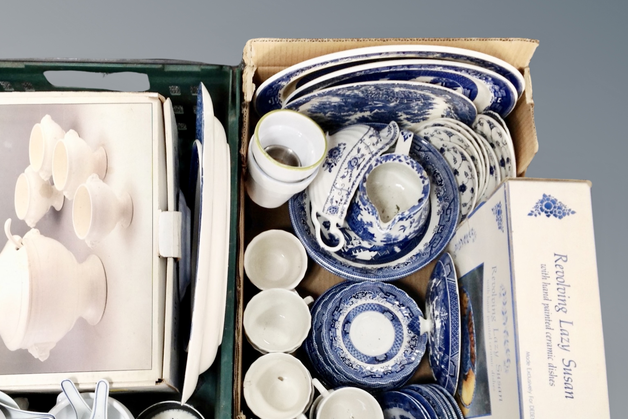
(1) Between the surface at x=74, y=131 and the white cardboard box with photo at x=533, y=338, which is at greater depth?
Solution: surface at x=74, y=131
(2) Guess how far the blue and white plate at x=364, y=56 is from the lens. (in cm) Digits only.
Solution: 82.1
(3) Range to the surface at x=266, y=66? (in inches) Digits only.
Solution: 36.3
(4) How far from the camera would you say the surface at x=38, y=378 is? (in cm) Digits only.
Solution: 79.7
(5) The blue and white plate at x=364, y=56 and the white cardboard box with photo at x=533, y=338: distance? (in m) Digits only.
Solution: 0.411
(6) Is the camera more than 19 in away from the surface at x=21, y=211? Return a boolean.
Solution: true
